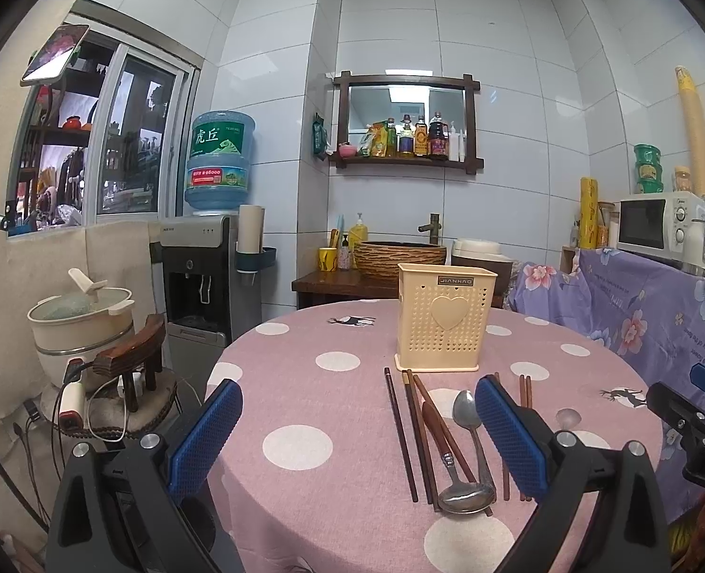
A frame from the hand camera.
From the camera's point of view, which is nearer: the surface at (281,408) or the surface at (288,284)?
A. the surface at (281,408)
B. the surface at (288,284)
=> A. the surface at (281,408)
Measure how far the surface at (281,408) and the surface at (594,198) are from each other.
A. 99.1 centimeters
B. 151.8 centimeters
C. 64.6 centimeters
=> B. 151.8 centimeters
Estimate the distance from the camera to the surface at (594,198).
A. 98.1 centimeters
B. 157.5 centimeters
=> A. 98.1 centimeters
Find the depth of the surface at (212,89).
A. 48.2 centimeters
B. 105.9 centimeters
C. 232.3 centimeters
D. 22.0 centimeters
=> B. 105.9 centimeters
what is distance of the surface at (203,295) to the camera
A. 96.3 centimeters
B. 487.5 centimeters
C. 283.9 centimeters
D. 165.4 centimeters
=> A. 96.3 centimeters
